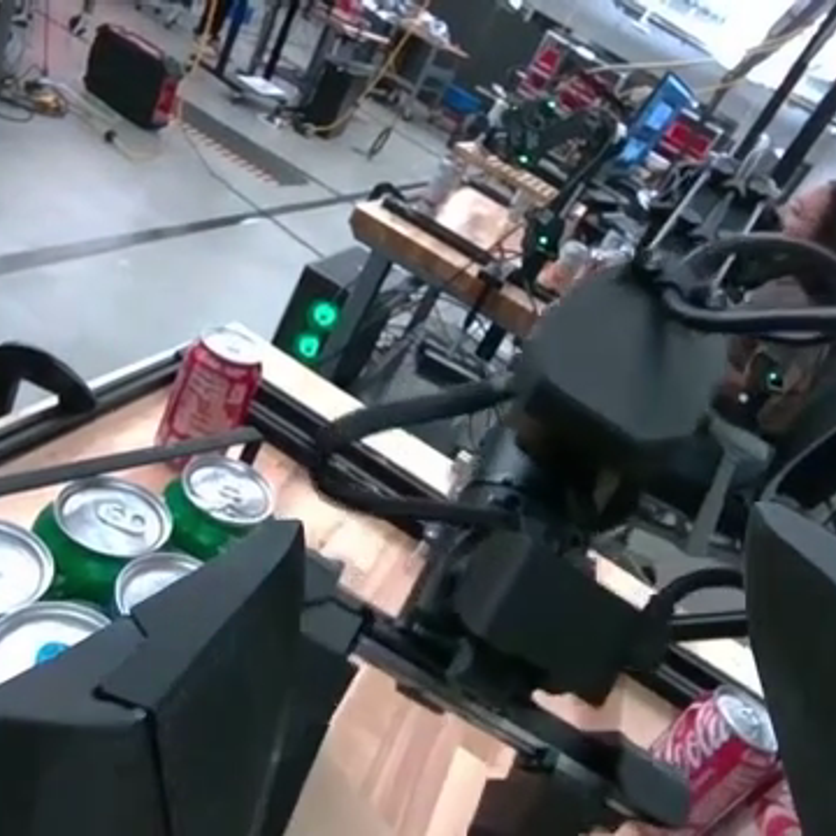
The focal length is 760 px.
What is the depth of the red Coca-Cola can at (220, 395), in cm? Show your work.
Physical span ≈ 6.5 cm
Edge pixels: (177, 380), (250, 405)
Span in pixels = √((250 - 177)² + (405 - 380)²) = 77 px
Depth = focal length · physical span / span in pixels = 760 · 6.5 / 77 = 64.2 cm
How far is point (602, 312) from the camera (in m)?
0.247
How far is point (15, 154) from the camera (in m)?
3.234
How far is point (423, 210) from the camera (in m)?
1.947
